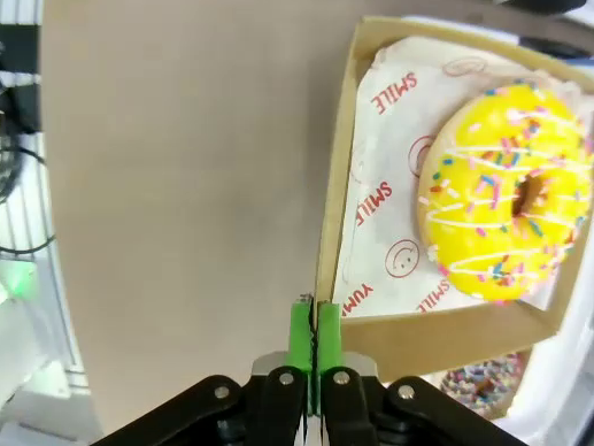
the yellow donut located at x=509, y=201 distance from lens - 14.9 cm
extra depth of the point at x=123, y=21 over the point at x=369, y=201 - 10.4 cm
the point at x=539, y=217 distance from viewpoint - 15.4 cm
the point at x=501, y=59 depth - 15.0 cm
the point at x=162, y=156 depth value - 31.4 cm
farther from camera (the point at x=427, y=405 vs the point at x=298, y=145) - The point at x=298, y=145
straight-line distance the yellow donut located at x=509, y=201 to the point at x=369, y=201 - 5.8 cm
